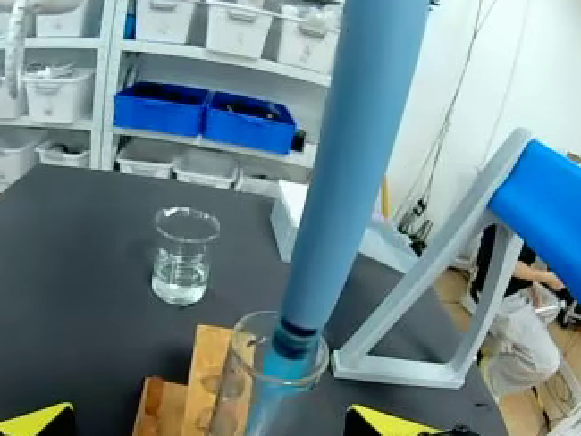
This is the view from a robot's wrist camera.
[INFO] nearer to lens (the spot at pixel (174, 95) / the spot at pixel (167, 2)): spot at pixel (167, 2)
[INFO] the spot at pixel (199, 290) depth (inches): 14.8
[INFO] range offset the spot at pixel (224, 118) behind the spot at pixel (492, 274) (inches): 52.7
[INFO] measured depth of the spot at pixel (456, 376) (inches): 14.5
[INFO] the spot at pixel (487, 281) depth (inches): 12.8
